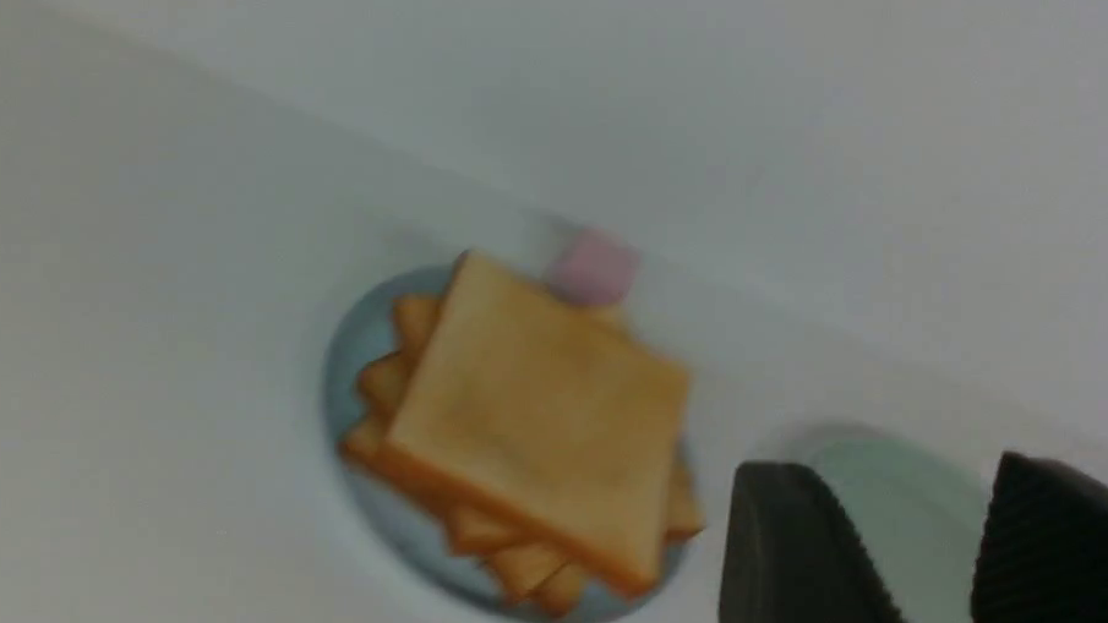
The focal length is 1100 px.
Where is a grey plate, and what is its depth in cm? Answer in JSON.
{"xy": [408, 530], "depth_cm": 48.6}
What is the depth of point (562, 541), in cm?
48.0
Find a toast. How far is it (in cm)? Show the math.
Location: (539, 416)
Edge pixels: (422, 360), (668, 482)
Apparent size = sqrt((668 - 422)^2 + (482 - 360)^2) = 275 px
Physical size: about 13.2 cm
Depth = focal length * physical size / apparent size = 1100 * 13.2 / 275 = 52.8 cm
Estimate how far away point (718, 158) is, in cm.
59.8
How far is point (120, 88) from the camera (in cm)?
58.9
